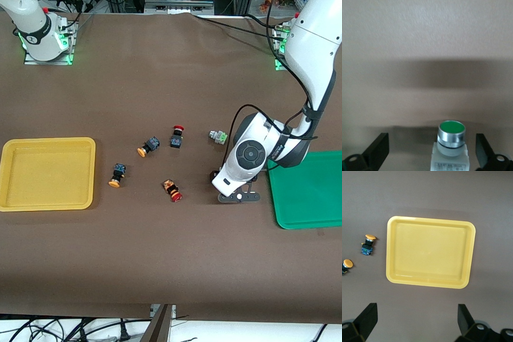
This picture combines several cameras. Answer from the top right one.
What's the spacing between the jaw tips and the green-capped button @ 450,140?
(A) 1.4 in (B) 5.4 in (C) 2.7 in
(A)
